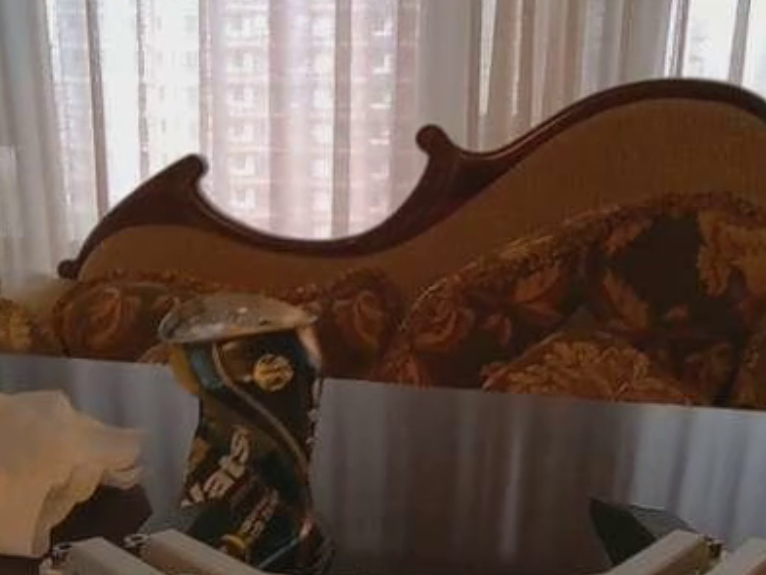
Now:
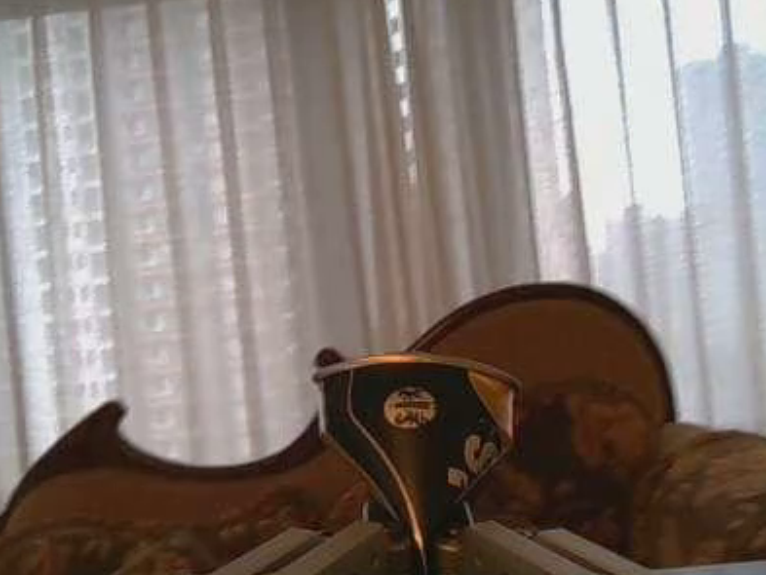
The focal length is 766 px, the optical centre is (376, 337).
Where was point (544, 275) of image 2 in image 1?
[688, 68]
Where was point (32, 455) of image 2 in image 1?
[109, 196]
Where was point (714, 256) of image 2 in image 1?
out of view
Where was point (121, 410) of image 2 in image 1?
[201, 167]
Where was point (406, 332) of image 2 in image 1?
[518, 115]
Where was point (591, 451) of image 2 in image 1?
[715, 276]
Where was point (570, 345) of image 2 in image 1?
[710, 155]
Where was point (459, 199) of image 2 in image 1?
out of view
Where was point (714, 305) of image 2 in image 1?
out of view
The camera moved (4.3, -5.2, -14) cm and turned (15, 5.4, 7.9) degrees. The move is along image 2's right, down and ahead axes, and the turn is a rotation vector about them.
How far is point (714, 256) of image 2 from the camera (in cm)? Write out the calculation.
In image 1: out of view, so can't triangulate
Depth by eye ≈ 240.8 cm
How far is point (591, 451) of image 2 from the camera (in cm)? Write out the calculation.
In image 1: (715, 276)
Lens distortion: small
Corrected for the turn = (715, 276) rotated by (-15, -5.4, -7.9) degrees = (636, 436)
Disparity in x = 636 - 591 = 45 px
Pixels from centre = 636 - 376 = 260 px
Depth = (focal length · move right - pixels from centre · move ahead) / disparity = (766 · 4.3 - 260 · (-14)) / 45 = (3293.8 - (-3640)) / 45 = 6933.8 / 45 = 154.1 cm
